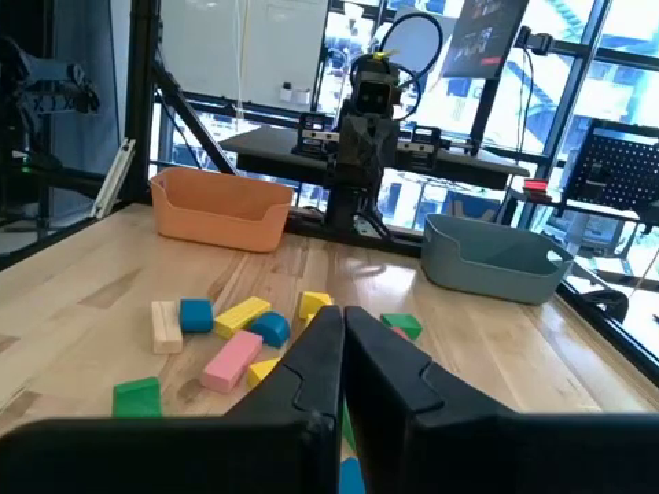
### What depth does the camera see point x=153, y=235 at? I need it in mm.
Depth: 632 millimeters.

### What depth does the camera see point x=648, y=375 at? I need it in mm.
Depth: 527 millimeters.

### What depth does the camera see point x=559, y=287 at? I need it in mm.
Depth: 736 millimeters.

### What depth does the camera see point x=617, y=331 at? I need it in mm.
Depth: 597 millimeters.

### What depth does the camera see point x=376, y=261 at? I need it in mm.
Depth: 720 millimeters.

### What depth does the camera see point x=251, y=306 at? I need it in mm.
Depth: 464 millimeters.

